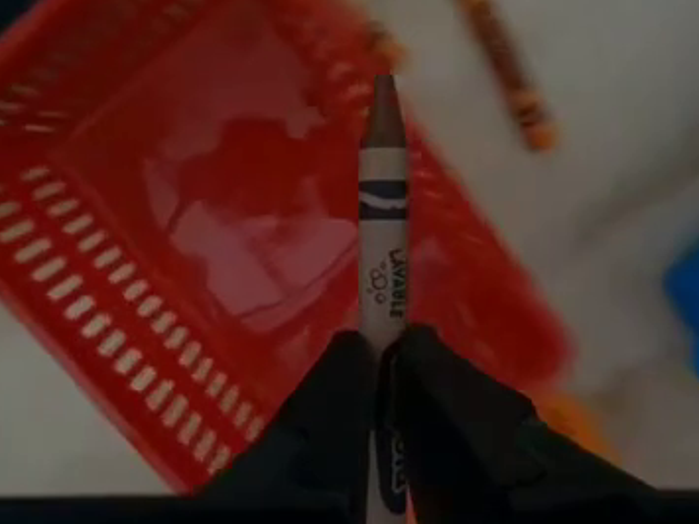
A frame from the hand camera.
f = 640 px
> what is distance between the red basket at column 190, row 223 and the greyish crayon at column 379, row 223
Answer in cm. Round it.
About 13 cm, straight-line.
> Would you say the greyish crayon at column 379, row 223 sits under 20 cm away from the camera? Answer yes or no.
yes
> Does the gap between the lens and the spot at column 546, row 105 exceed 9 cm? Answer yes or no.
yes
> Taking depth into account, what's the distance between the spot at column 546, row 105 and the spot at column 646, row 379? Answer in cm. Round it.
Estimated: 11 cm.
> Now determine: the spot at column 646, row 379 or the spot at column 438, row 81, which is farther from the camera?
The farther one is the spot at column 646, row 379.
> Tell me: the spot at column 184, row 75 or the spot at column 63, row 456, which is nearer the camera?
The spot at column 184, row 75 is in front.
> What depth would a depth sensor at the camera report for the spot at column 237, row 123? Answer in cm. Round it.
About 21 cm.
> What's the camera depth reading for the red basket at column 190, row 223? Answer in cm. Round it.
It's roughly 22 cm from the lens.
